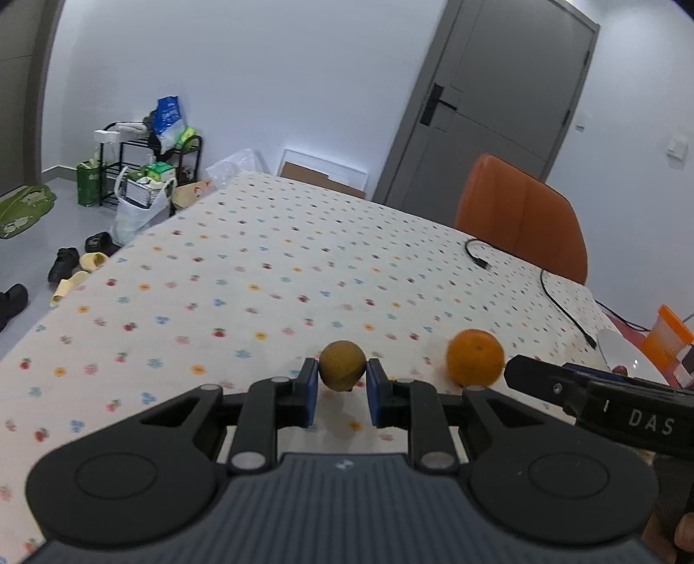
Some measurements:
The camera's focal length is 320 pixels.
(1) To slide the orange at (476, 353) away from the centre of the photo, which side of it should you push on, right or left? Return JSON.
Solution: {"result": "left"}
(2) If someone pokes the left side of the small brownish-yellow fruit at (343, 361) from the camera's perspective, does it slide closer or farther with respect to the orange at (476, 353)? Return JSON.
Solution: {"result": "closer"}
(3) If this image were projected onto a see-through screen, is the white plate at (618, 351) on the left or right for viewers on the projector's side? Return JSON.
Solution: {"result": "right"}
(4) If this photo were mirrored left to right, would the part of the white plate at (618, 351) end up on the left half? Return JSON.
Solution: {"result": "yes"}
